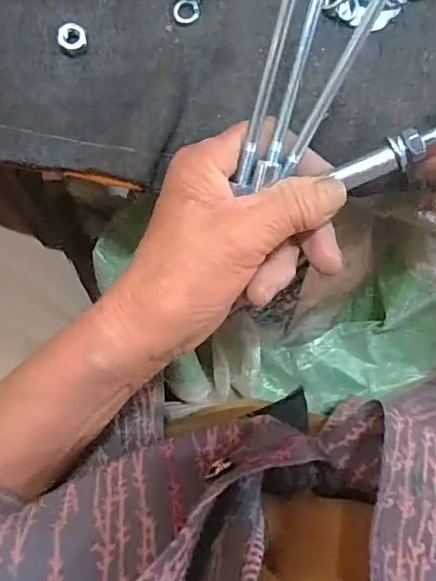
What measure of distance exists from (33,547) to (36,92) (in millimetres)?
189

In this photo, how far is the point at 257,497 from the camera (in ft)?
0.722

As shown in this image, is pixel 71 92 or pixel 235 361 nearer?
pixel 71 92

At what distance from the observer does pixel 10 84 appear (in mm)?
228

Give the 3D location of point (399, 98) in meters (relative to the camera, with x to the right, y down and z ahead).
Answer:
(0.099, -0.105, 0.269)

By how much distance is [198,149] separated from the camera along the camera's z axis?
0.720 ft

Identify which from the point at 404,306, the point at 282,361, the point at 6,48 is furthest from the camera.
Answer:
the point at 282,361

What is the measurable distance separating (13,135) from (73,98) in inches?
1.34

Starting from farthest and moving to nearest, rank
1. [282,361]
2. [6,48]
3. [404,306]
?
[282,361]
[404,306]
[6,48]

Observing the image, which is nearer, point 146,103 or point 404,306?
point 146,103

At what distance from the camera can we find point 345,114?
0.264m

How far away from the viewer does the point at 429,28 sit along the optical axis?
0.267 metres

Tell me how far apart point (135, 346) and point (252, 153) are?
0.099 metres

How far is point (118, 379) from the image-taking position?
231 mm

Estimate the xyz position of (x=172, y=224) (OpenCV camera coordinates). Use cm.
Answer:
(-2.0, -2.9, 21.3)

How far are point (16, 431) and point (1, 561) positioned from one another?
0.175ft

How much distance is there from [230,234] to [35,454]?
135mm

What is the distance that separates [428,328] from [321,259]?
0.185 m

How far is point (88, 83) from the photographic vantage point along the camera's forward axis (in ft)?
0.766

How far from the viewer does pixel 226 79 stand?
0.245 metres

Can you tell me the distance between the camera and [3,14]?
0.742ft

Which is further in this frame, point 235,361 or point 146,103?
point 235,361

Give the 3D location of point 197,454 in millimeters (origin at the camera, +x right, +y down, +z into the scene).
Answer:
(-10, 70, 236)
